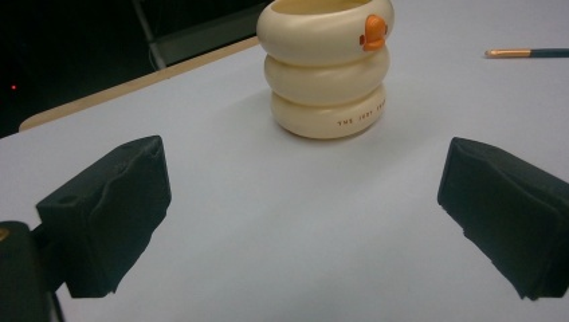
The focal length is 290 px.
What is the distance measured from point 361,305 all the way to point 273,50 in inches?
6.75

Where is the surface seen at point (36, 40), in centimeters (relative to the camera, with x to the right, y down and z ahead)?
(-100.8, -49.1, 117.8)

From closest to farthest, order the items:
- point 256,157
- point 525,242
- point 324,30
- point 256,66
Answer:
point 525,242, point 324,30, point 256,157, point 256,66

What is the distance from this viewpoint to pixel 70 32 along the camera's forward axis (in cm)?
125.0

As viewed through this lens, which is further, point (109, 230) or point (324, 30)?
point (324, 30)

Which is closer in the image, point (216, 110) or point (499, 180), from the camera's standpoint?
point (499, 180)

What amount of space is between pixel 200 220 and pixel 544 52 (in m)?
0.390

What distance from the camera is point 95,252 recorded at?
61mm

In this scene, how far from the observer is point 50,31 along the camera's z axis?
3.924 ft

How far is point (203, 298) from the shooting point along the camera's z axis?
156 mm

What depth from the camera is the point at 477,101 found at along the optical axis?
0.265 meters

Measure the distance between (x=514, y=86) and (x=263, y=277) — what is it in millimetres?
291

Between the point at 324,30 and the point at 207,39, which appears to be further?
the point at 207,39

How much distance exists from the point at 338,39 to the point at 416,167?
105 millimetres

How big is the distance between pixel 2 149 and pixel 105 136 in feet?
0.374

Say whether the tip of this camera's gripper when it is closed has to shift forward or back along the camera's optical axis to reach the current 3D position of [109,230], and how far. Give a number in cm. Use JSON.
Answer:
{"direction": "back", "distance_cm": 4.3}

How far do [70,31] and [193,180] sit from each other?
144.9 centimetres

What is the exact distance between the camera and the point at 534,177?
0.209 ft

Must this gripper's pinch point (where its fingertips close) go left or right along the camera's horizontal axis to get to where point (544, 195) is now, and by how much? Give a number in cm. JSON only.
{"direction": "right", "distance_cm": 4.8}

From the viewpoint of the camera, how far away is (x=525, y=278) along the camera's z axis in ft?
0.209

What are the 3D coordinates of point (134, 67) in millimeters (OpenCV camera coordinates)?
(-774, -484, 1497)

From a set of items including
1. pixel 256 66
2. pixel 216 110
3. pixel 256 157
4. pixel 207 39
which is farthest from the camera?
pixel 207 39

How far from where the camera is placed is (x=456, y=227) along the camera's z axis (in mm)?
169

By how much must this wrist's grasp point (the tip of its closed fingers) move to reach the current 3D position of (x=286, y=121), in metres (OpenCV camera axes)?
(-0.003, -0.029, 0.137)

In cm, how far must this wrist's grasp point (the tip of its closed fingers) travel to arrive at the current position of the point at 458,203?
5.4

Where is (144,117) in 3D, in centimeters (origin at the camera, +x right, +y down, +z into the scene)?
(-15.5, -4.9, 32.1)

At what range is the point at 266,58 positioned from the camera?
9.31 inches
